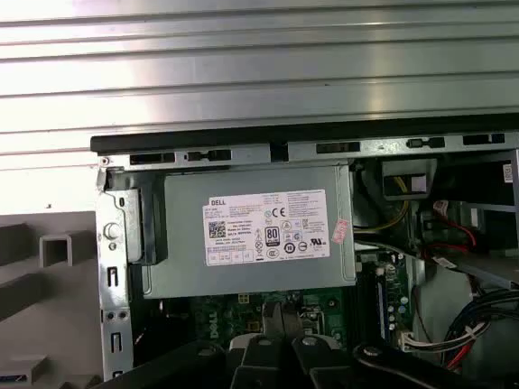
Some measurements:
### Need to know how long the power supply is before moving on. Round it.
About 12 centimetres

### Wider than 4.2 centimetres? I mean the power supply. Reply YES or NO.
YES

